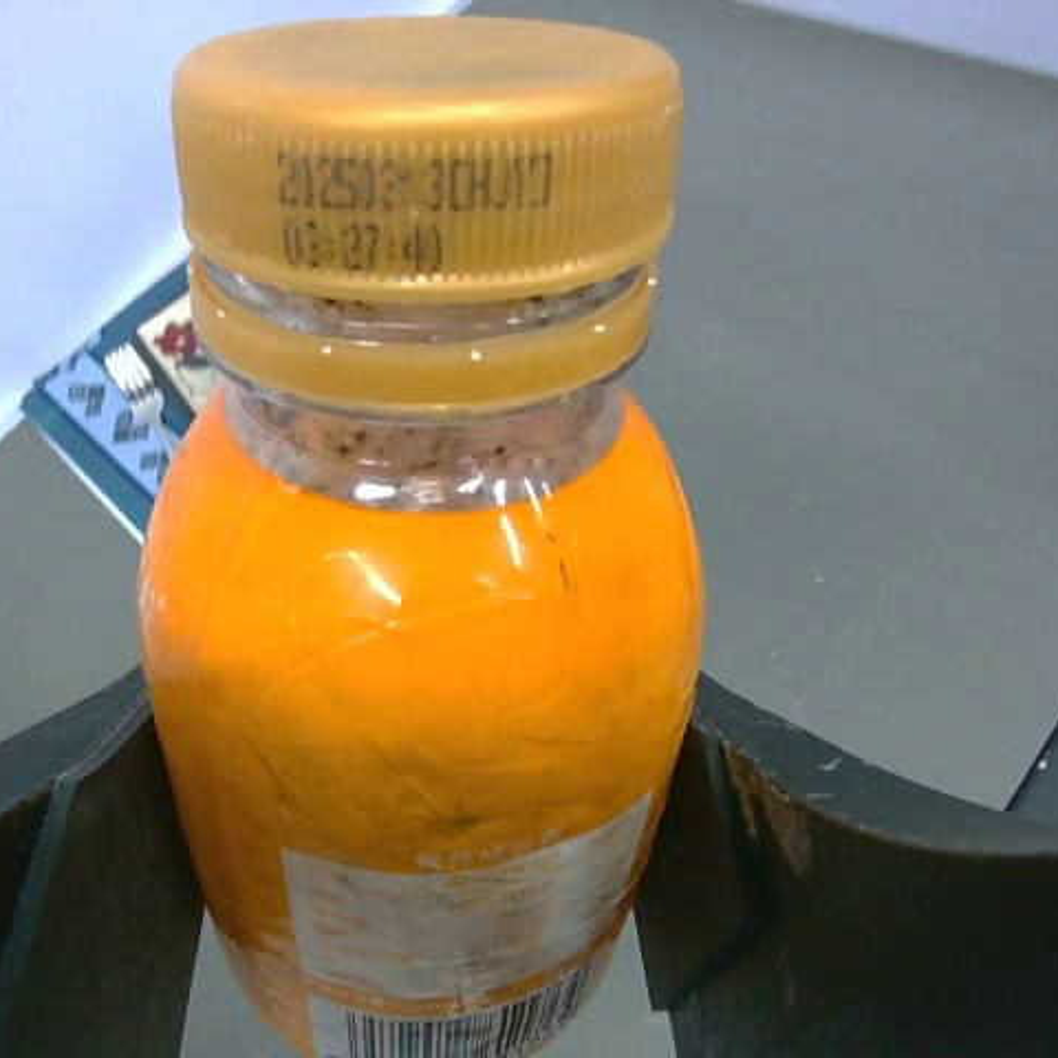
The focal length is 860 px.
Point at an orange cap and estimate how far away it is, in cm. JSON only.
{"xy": [373, 159], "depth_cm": 5.3}
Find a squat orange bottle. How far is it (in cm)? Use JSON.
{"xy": [424, 563], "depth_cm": 7.1}
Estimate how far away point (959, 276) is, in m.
0.579
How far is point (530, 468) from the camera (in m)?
0.072
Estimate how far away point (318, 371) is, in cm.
6.4
